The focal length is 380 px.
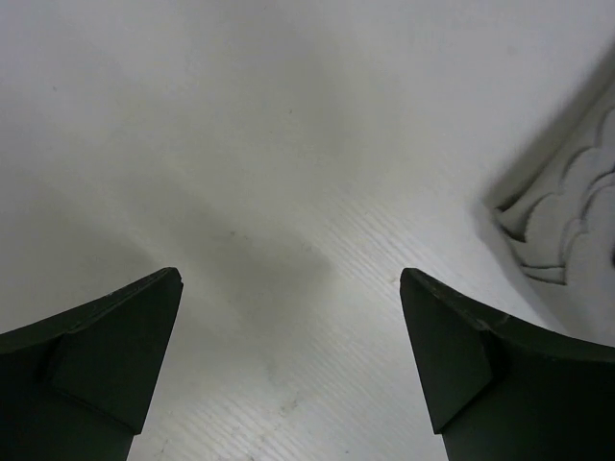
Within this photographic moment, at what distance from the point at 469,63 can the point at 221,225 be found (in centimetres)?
16.9

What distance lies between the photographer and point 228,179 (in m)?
0.194

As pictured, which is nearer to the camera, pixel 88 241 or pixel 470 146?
pixel 88 241

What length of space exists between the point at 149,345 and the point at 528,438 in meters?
0.107

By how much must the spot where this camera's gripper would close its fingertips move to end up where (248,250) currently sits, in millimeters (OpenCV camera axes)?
(-26, -9, 46)

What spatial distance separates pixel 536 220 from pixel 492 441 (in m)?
0.147

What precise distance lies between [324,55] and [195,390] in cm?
18.9

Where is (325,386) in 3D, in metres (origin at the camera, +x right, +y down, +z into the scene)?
(0.008, 0.081, 0.203)

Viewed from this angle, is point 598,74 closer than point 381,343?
No

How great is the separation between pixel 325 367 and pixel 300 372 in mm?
14

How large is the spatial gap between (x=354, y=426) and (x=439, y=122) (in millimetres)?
177

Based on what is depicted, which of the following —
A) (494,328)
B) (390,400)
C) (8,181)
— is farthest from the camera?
(390,400)

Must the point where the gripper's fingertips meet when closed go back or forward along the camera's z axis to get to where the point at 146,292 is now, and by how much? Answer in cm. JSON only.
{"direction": "back", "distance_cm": 2.9}

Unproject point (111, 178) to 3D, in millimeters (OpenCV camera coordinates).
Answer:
(-98, -29, 184)

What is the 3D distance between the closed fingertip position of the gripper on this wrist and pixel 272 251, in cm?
5.1

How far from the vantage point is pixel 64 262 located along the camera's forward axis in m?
0.181

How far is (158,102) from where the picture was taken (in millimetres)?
188

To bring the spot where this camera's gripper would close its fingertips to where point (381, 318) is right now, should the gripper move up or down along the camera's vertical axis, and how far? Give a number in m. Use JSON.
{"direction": "down", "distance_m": 0.029}

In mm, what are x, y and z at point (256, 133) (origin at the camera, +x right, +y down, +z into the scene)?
(-28, -54, 196)

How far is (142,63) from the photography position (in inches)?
7.36

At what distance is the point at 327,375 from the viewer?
0.665 feet

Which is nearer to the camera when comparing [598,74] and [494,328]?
[494,328]

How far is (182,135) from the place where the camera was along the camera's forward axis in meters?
0.190

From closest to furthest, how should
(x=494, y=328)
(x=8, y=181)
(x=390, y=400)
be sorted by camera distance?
1. (x=494, y=328)
2. (x=8, y=181)
3. (x=390, y=400)

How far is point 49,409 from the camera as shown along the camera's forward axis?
75 millimetres

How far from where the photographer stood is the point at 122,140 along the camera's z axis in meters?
0.185

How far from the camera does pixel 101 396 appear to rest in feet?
0.307
